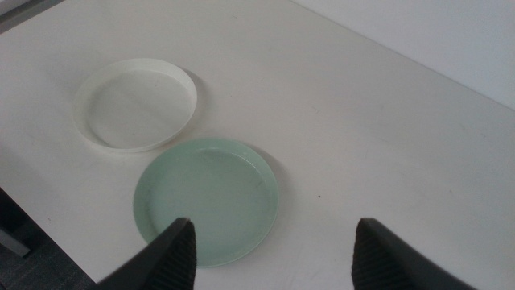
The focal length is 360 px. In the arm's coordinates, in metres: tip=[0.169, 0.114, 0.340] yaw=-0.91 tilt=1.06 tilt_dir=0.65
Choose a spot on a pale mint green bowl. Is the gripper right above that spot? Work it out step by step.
Pale mint green bowl: pixel (208, 182)
Going straight down, the gripper lands: below the image
Error right in the image ~ -0.069 m
Error up in the image ~ 0.232 m
Image right, in the arm's axes = (cos(yaw), sin(yaw)) = (cos(-0.91), sin(-0.91)) = (0.614, -0.790)
Image up, in the arm's axes = (-sin(yaw), cos(yaw)) = (0.790, 0.614)
Move = error right * image right + error up * image up = -0.069 * (0.614, -0.790) + 0.232 * (0.790, 0.614) = (0.141, 0.197) m
Goal = tip + move = (0.169, 0.114) + (0.141, 0.197) = (0.310, 0.311) m
Length of the move = sqrt(0.141**2 + 0.197**2) = 0.242 m
Lined up (within 0.02 m)? 0.242 >= 0.02, so no
